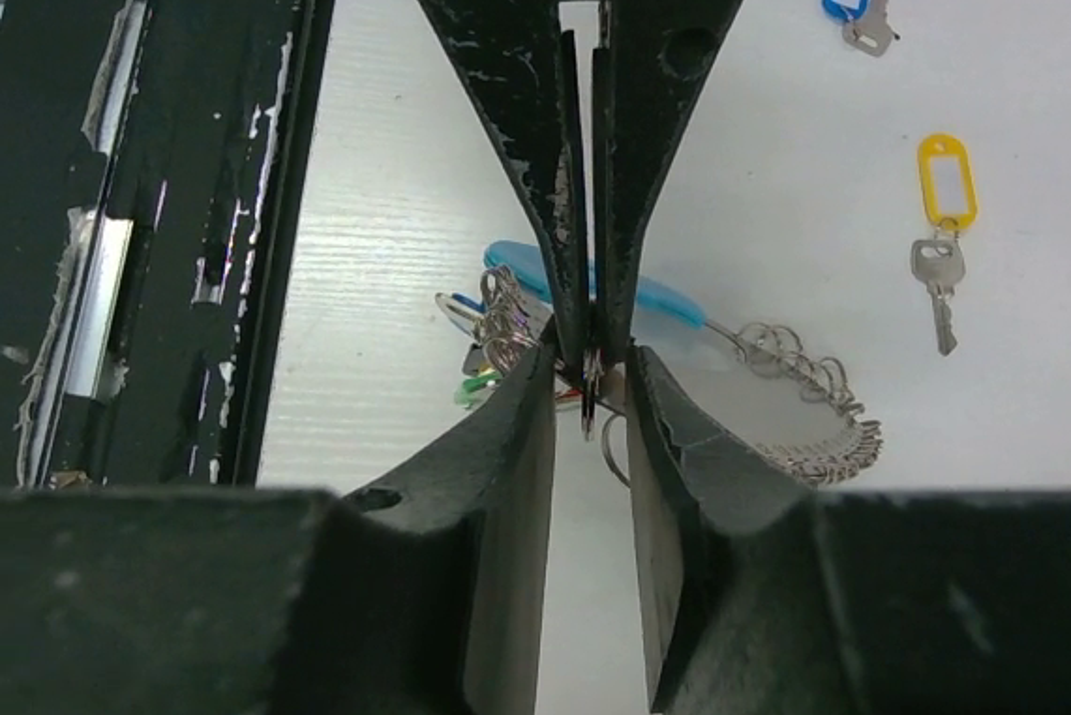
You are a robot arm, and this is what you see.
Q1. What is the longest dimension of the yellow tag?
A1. approx. 1.9 inches

